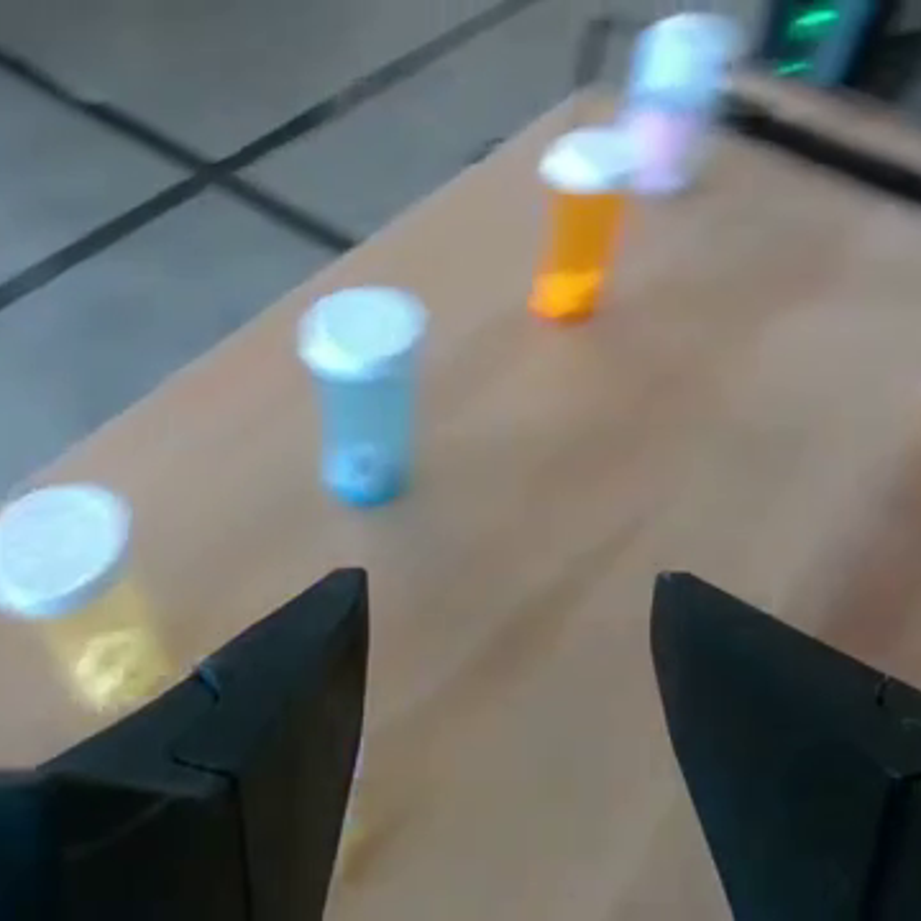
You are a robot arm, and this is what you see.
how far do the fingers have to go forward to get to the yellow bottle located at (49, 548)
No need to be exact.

2 inches.

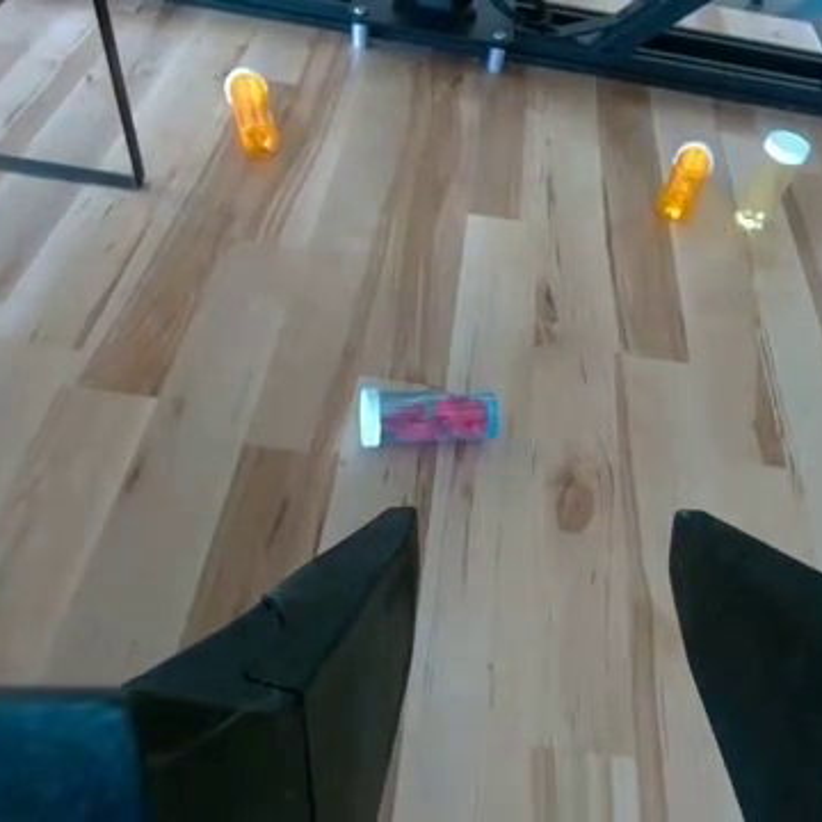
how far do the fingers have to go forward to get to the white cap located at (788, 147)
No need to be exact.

16 inches.

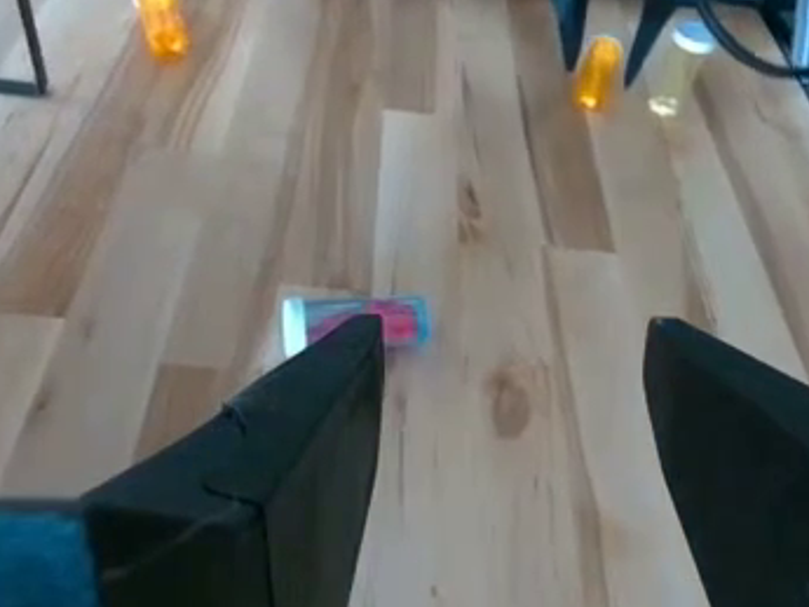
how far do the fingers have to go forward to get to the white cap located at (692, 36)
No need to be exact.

16 inches.

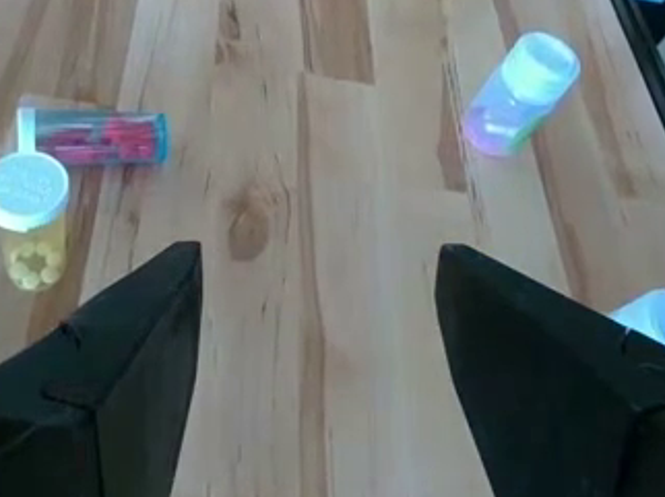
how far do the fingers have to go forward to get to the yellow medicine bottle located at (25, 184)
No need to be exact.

4 inches.

